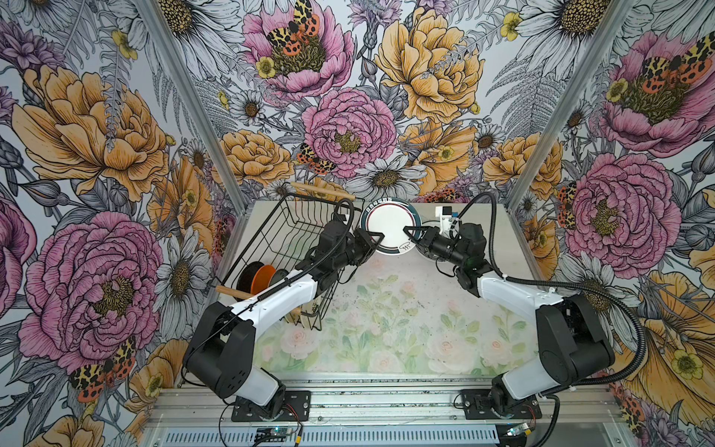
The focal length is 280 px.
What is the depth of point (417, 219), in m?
0.831
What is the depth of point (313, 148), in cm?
106.5
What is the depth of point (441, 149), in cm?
107.0
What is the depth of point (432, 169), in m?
1.139
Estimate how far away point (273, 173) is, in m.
1.153
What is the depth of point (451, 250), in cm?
75.1
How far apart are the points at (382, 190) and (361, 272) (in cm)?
38.8
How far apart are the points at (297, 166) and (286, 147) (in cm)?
9.1
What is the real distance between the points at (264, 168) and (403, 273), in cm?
68.6
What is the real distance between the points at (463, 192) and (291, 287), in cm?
92.8
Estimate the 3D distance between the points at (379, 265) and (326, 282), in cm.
44.8
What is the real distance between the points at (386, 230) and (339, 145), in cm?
42.1
